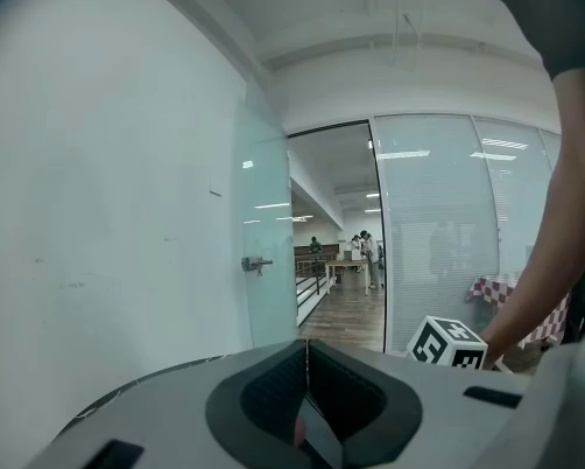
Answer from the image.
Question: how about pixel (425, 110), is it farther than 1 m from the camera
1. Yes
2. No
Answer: 1

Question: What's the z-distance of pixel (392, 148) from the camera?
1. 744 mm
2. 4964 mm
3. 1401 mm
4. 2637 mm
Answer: 3

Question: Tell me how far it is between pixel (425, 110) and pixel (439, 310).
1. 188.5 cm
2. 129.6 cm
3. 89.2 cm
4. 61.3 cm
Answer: 1

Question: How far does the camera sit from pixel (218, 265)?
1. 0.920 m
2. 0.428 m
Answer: 1

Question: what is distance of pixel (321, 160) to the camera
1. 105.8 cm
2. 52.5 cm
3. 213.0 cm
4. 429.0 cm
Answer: 3

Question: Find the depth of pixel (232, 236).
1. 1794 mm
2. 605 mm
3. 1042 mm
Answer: 3

